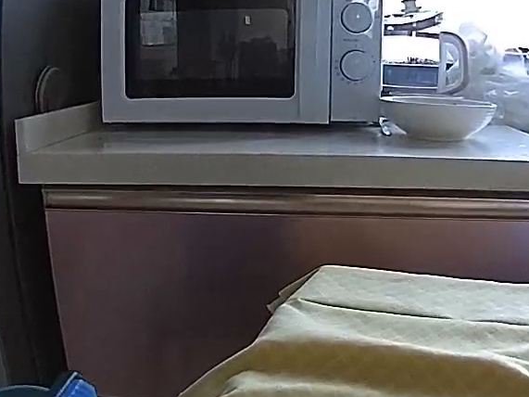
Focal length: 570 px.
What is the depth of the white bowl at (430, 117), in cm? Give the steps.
Physical span ≈ 16.2 cm
Edge pixels: (385, 118), (492, 118)
Span in pixels = 492 − 385 = 107 px
Distance from the camera = focal length × physical span ÷ span in pixels = 570 × 16.2 ÷ 107 = 86.3 cm
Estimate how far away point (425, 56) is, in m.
1.163
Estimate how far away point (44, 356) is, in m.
0.745
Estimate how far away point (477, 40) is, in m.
1.169
